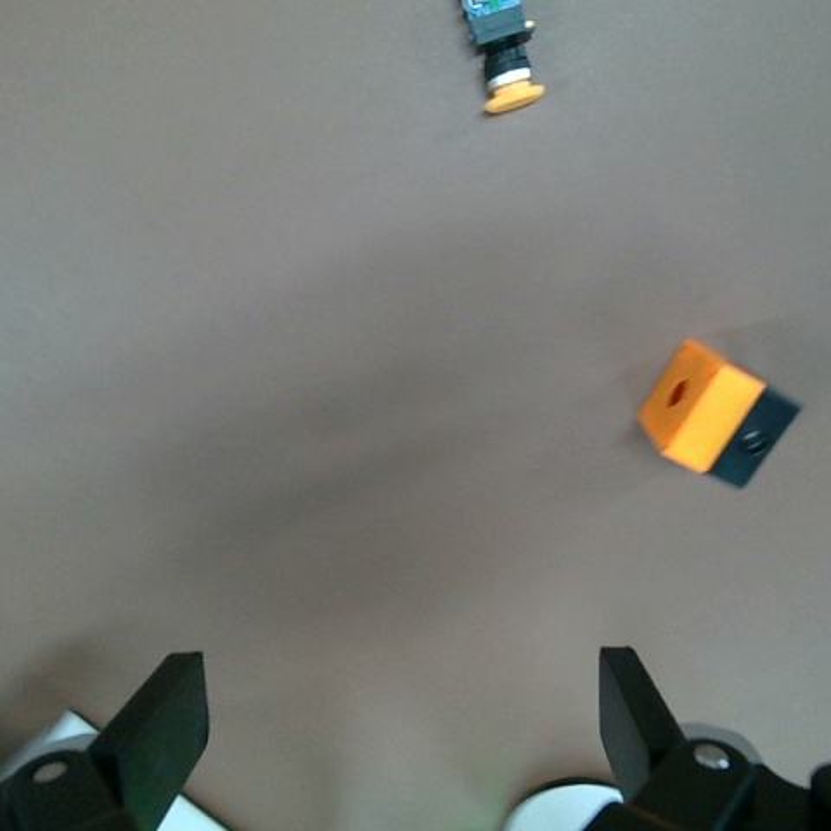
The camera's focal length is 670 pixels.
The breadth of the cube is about 4 inches.
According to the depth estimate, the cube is 18 inches from the camera.
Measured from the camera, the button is 16 inches away.
